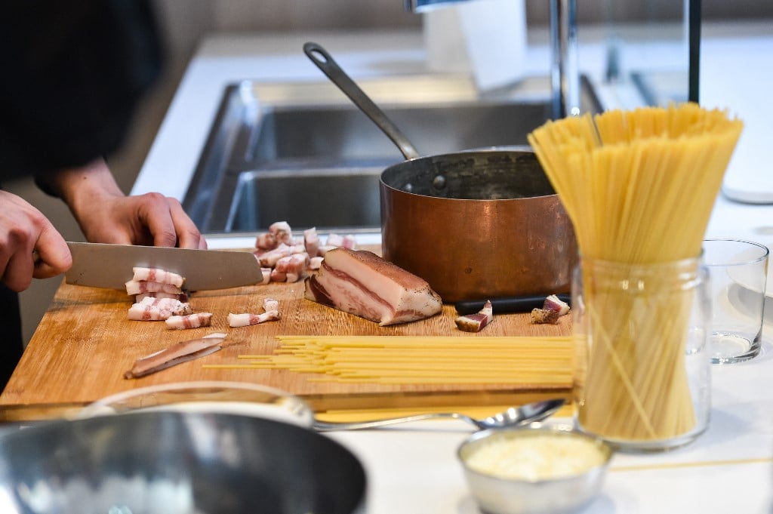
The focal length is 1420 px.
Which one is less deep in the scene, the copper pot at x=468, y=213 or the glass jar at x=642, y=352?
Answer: the glass jar
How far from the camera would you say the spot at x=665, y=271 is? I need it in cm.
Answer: Close to 90.2 cm.
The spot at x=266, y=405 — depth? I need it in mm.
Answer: Roughly 900 mm from the viewpoint.
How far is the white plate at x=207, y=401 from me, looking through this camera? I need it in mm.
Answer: Somewhere near 913 mm.
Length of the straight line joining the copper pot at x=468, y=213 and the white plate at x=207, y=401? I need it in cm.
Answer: Estimated: 33.0 cm.
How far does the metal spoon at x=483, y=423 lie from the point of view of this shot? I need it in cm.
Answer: Close to 97.8 cm.
